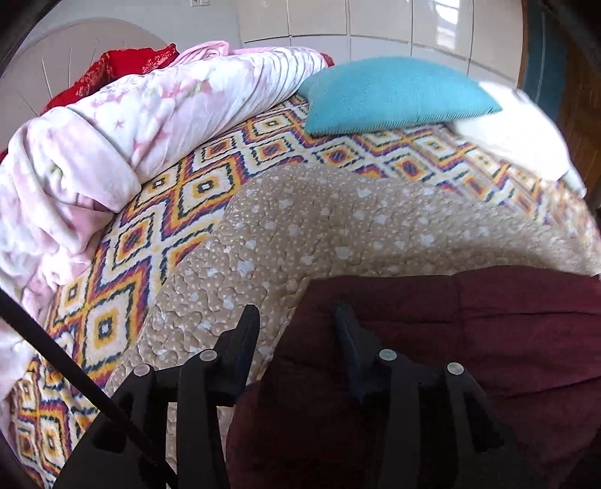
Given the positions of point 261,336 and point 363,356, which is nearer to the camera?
point 363,356

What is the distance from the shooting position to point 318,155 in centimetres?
39.0

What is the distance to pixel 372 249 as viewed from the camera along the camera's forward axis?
238 mm

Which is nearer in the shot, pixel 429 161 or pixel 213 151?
pixel 429 161

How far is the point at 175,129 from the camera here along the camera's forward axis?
32.9 centimetres

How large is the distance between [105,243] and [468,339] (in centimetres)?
49.1

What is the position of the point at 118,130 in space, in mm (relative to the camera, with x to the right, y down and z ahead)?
(-287, -193, 244)

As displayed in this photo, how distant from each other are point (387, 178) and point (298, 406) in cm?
32.5

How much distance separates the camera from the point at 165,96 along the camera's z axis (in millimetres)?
290

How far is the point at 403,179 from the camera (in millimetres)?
330

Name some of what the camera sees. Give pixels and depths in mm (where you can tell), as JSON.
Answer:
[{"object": "pink blanket", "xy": [94, 151]}, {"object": "maroon garment", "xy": [470, 357], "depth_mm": 121}, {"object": "white pillow", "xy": [518, 139]}, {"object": "red cloth", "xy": [113, 72]}]

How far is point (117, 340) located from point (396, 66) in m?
0.700

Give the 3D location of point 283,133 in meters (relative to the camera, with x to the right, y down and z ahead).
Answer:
(-0.036, -0.264, 0.470)

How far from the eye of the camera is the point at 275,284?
0.730 feet

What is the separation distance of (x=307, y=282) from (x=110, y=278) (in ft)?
0.916

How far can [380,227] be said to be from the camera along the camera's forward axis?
0.258 metres

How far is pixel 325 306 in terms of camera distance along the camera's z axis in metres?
0.177

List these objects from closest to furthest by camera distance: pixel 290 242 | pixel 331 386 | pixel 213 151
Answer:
1. pixel 331 386
2. pixel 290 242
3. pixel 213 151
